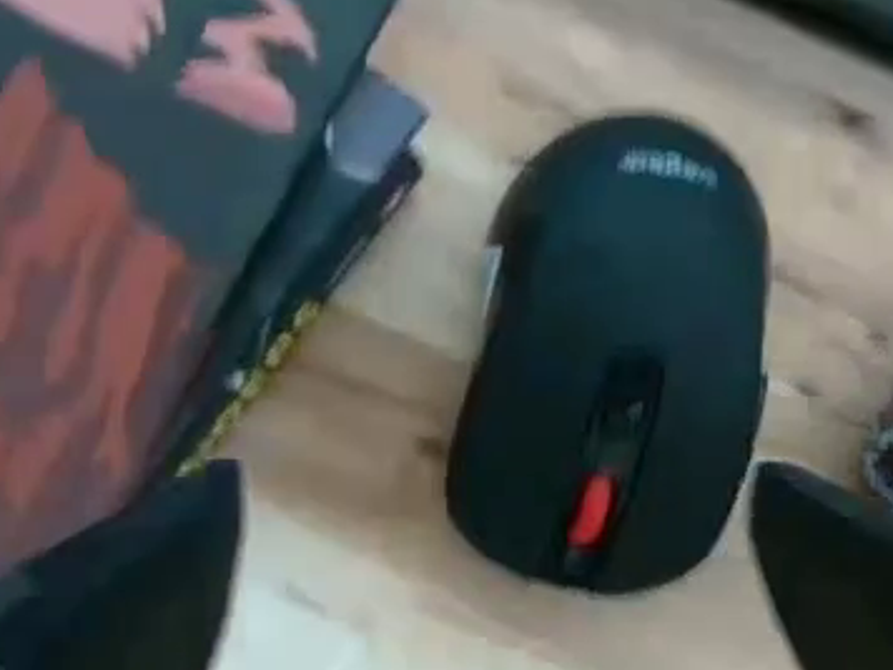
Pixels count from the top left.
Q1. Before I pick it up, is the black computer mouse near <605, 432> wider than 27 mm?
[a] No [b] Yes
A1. [b] Yes

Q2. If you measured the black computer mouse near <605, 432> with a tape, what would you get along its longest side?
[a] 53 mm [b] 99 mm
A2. [b] 99 mm

